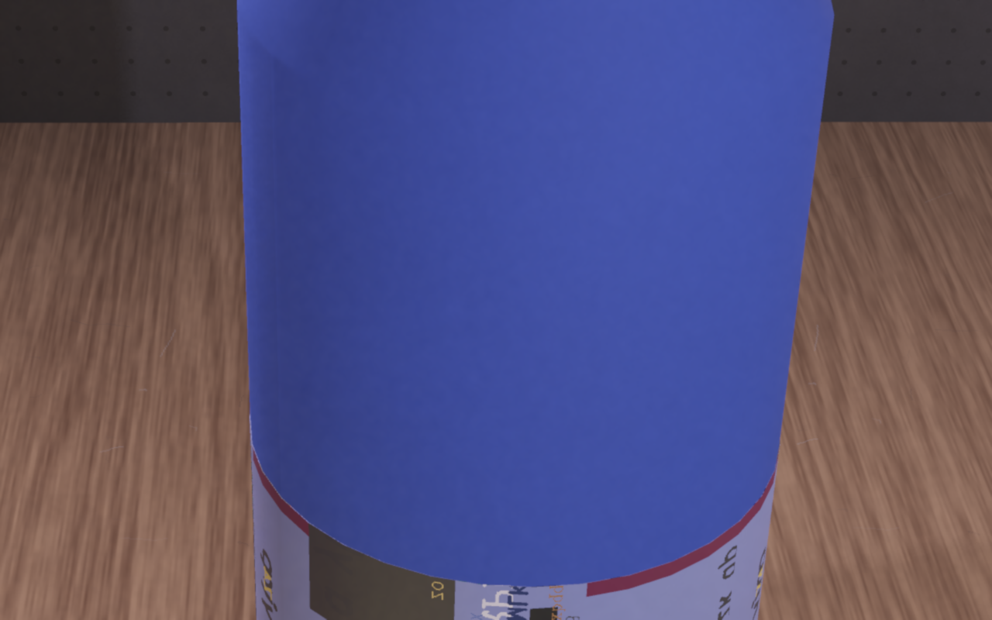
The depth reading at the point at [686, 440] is 32.9 cm.
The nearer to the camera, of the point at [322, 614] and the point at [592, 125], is the point at [592, 125].
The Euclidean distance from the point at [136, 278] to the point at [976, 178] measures 28.9 cm.
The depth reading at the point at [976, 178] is 76.5 cm.
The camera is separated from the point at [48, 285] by 68.8 cm.
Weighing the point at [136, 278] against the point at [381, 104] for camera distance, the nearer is the point at [381, 104].
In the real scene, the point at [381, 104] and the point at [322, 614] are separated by 9.5 cm, point to point.
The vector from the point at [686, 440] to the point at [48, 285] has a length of 39.7 cm.
